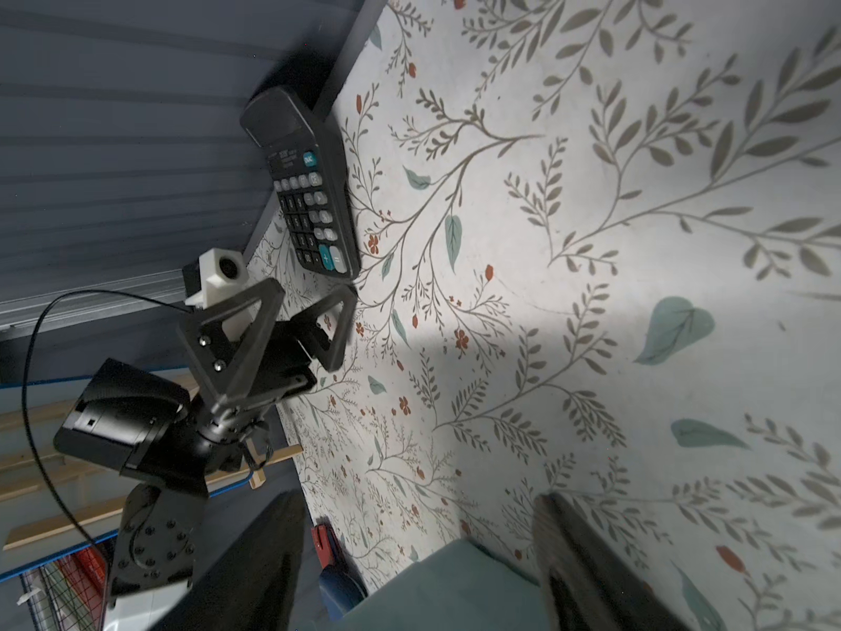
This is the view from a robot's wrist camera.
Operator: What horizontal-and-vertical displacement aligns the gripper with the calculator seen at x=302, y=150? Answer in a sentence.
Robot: Pointing the fingers straight at the calculator calls for a shift of 97 mm left and 68 mm up.
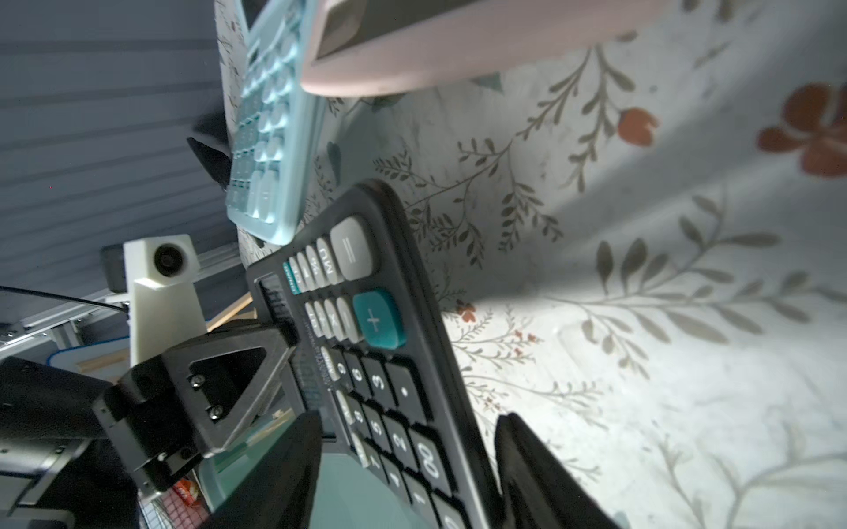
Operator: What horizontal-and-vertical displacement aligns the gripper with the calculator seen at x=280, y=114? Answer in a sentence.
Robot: Pointing the fingers straight at the calculator seen at x=280, y=114 calls for a shift of 61 mm left and 82 mm up.
